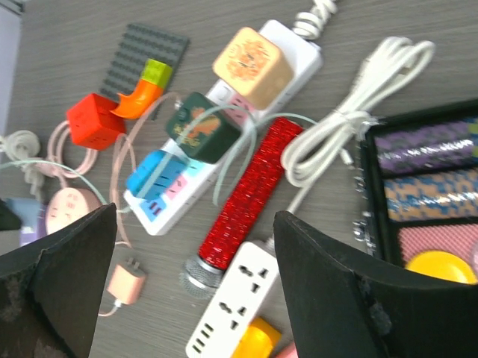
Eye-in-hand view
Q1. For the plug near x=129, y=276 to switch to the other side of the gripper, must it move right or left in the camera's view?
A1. Right.

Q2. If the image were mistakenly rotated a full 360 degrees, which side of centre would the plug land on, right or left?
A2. Left.

